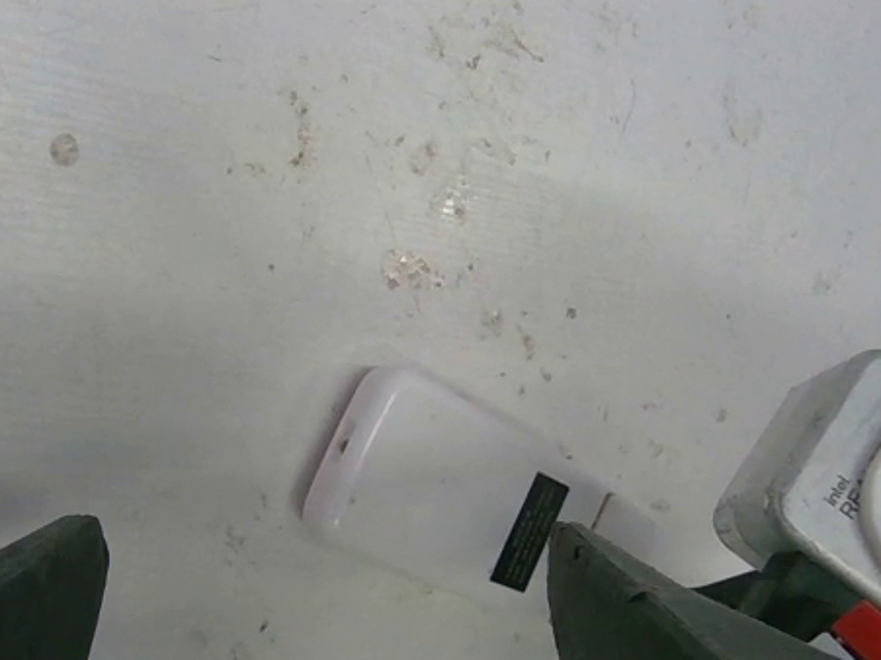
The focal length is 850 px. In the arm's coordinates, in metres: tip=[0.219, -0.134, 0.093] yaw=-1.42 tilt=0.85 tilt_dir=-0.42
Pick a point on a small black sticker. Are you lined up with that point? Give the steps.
Small black sticker: at (555, 495)
Going straight down, the gripper lands at: (166, 445)
Gap right in the picture ≈ 0.129 m
Gap up in the picture ≈ -0.028 m
Picture right, in the arm's axes = (cos(yaw), sin(yaw)) = (cos(-1.42), sin(-1.42)) = (0.150, -0.989)
Picture up, in the arm's axes = (-sin(yaw), cos(yaw)) = (0.989, 0.150)
Move = gap right * picture right + gap up * picture up = 0.129 * (0.150, -0.989) + (-0.028) * (0.989, 0.150) = (-0.008, -0.132) m
New position = tip + move = (0.219, -0.134) + (-0.008, -0.132) = (0.211, -0.266) m
Distance to move = sqrt((-0.008)^2 + (-0.132)^2) = 0.132 m
Lined up (within 0.02 m)? 0.132 >= 0.02, so no
